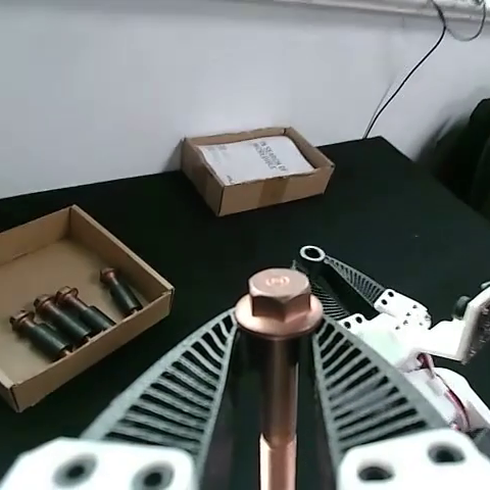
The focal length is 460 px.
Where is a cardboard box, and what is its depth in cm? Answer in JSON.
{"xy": [244, 196], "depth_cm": 60.0}
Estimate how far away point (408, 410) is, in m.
0.088
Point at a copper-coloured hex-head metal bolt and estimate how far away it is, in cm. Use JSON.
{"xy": [280, 310], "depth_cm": 11.3}
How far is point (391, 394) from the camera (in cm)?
9.2
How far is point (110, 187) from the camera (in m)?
0.569
